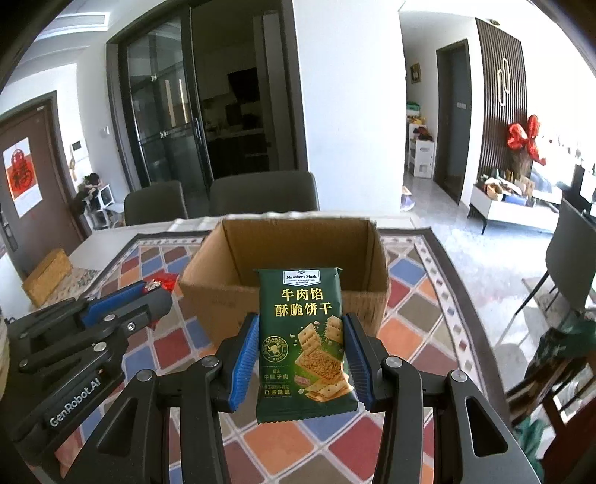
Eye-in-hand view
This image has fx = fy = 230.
deeper object, the point at (108, 272) vs the point at (345, 226)	point at (108, 272)
depth at the point at (480, 312) (cm)	111.1
direct distance the point at (372, 407)–the point at (113, 190) (cm)	241.2
distance between the point at (345, 226) and the point at (383, 164) (cm)	115.4
straight-line distance the point at (108, 272) to the point at (222, 325) (cm)	56.3
the point at (372, 407) z-depth (cm)	6.3
the point at (222, 325) or the point at (113, 190) in front	point at (222, 325)
